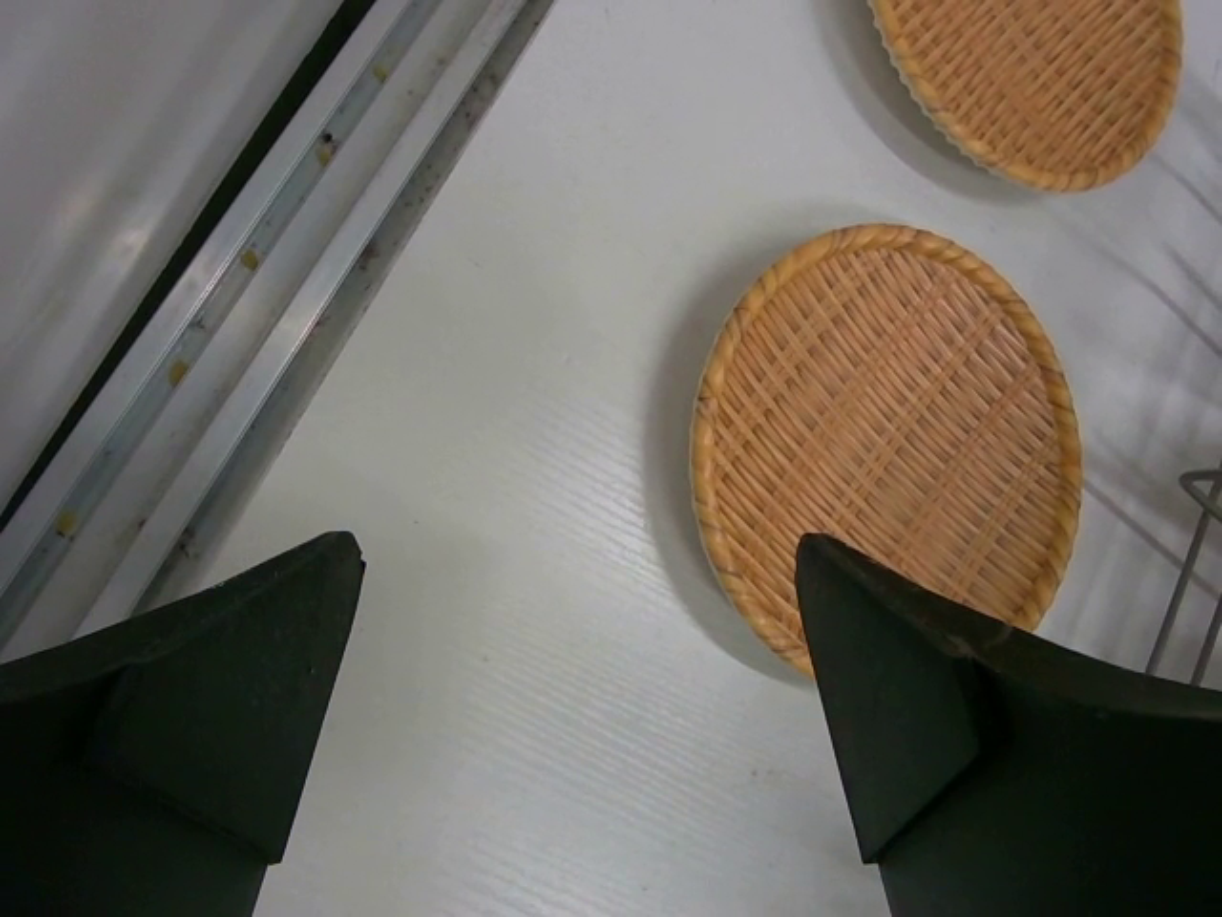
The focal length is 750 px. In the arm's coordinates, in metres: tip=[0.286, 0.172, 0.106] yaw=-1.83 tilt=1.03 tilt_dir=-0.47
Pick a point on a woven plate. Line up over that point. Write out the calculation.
Woven plate: pixel (884, 405)
Spot straight below the gripper: (498, 548)
Offset right in the picture ≈ 0.145 m
Offset up in the picture ≈ 0.053 m
Picture right, in the arm's axes = (cos(yaw), sin(yaw)) = (cos(-1.83), sin(-1.83)) = (-0.256, -0.967)
Picture up, in the arm's axes = (-sin(yaw), cos(yaw)) = (0.967, -0.256)
Move = offset right * picture right + offset up * picture up = 0.145 * (-0.256, -0.967) + 0.053 * (0.967, -0.256) = (0.014, -0.154) m
Goal = tip + move = (0.286, 0.172) + (0.014, -0.154) = (0.300, 0.018) m
Distance to move = sqrt(0.014^2 + (-0.154)^2) = 0.155 m
Already lined up (within 0.02 m)? 0.155 >= 0.02, so no
